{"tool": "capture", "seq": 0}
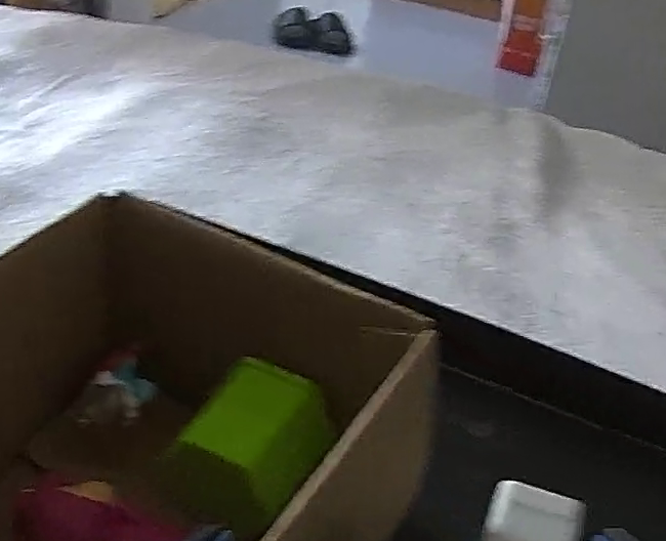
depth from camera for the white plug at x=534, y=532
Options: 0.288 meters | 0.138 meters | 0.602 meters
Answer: 0.288 meters
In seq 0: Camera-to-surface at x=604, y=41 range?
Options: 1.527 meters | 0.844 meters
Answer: 1.527 meters
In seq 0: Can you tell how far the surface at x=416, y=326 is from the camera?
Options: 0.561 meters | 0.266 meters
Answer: 0.266 meters
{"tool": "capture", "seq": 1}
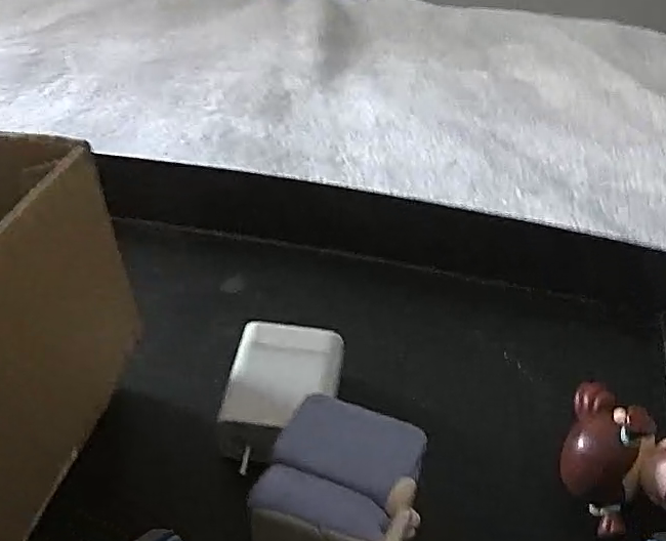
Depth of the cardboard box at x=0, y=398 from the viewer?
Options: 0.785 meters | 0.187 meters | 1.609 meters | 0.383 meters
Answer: 0.187 meters
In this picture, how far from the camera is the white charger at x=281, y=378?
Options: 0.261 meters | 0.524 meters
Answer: 0.261 meters
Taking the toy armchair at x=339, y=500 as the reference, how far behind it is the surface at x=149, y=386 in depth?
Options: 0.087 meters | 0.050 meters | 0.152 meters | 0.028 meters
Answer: 0.087 meters
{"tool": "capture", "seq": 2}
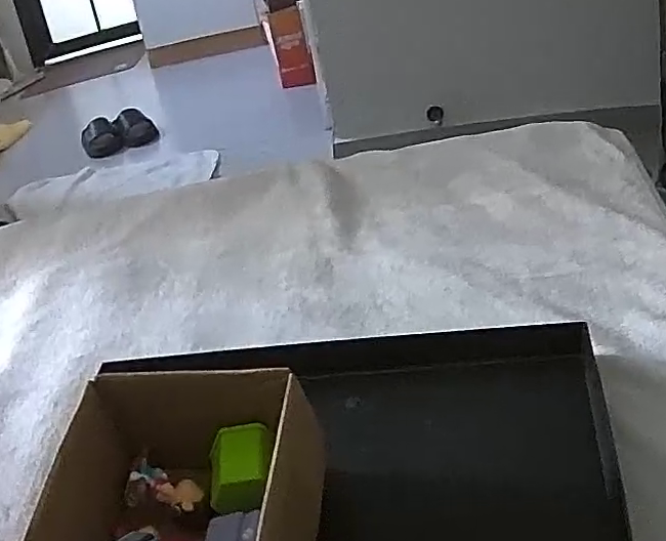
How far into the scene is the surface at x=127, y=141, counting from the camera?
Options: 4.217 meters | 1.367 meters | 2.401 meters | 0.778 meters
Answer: 2.401 meters
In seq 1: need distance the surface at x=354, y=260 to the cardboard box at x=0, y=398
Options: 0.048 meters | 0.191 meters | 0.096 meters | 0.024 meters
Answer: 0.191 meters
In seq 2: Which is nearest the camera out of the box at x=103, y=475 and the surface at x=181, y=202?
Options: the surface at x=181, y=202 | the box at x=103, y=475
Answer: the box at x=103, y=475
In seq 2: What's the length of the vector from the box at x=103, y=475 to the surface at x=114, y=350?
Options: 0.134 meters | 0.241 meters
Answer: 0.241 meters
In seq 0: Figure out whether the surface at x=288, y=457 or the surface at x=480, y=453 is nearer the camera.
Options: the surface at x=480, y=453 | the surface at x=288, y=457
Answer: the surface at x=288, y=457
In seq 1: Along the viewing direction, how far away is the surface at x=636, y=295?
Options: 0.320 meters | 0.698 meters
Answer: 0.320 meters
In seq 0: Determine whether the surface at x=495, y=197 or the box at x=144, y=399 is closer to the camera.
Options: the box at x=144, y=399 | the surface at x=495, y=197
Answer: the box at x=144, y=399
